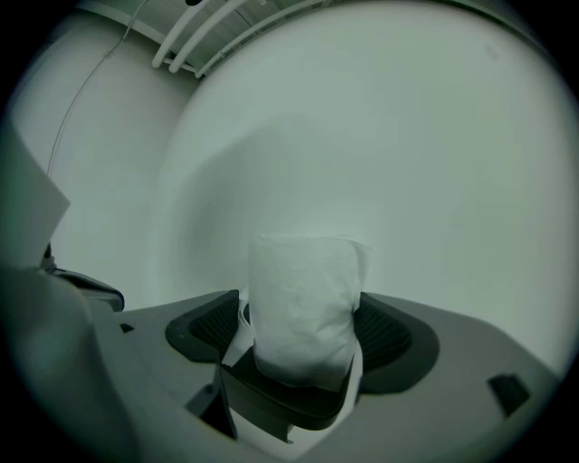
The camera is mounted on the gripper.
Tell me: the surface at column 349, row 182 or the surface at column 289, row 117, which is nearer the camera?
the surface at column 349, row 182
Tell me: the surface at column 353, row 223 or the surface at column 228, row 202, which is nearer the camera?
the surface at column 353, row 223
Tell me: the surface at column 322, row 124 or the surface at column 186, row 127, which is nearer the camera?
the surface at column 322, row 124
